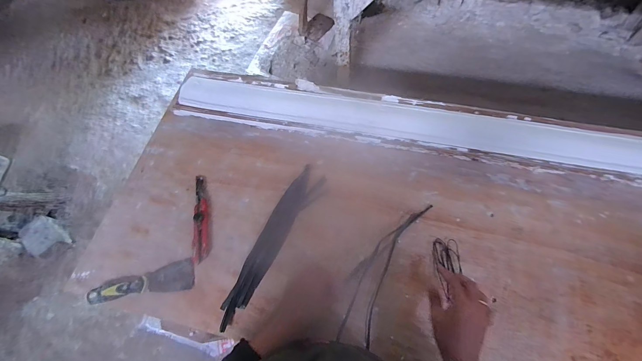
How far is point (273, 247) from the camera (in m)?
0.569
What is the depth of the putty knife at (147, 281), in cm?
54.9
